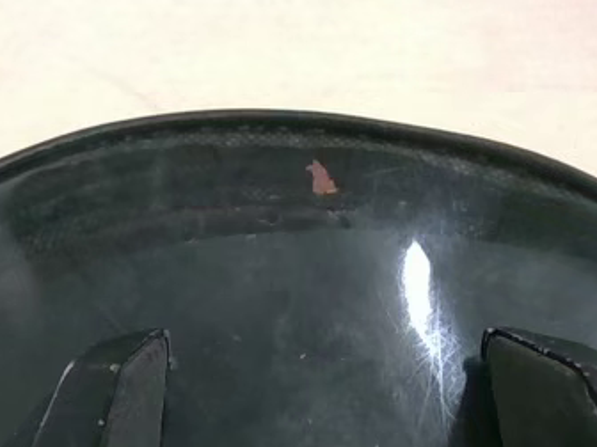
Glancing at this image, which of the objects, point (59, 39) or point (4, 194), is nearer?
point (4, 194)

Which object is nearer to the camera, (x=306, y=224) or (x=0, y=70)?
(x=306, y=224)

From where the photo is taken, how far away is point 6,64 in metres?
0.177

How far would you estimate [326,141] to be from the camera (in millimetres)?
134

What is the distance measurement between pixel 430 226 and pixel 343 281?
0.019m

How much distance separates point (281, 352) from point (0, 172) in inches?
2.54

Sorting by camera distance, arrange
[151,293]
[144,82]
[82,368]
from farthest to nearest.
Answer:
[144,82], [151,293], [82,368]

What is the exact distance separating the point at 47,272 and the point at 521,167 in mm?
86

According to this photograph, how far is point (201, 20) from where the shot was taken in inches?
7.41

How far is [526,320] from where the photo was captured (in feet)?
0.372

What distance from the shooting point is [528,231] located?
0.122 meters

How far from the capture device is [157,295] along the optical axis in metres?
0.118

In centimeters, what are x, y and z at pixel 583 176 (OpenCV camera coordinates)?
(5.0, -0.8, 12.7)

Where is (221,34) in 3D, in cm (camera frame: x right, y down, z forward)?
(-2.0, -4.8, 18.4)

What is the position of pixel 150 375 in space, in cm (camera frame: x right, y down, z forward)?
(-1.9, 2.0, 9.0)

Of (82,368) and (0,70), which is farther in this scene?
(0,70)

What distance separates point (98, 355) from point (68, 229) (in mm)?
49

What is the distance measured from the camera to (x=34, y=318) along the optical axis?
11.5 centimetres

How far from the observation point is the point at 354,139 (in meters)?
0.134

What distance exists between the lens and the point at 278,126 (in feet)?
0.450

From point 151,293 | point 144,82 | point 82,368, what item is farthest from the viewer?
point 144,82

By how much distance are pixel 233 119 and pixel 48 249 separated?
0.043 meters
